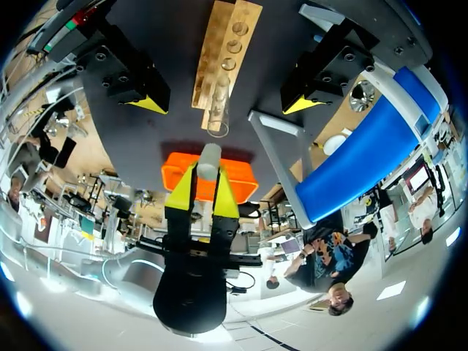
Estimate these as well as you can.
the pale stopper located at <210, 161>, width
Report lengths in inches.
0.7 inches

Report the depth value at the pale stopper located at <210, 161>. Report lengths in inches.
4.6 inches

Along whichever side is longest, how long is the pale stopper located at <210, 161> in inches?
1.2 inches

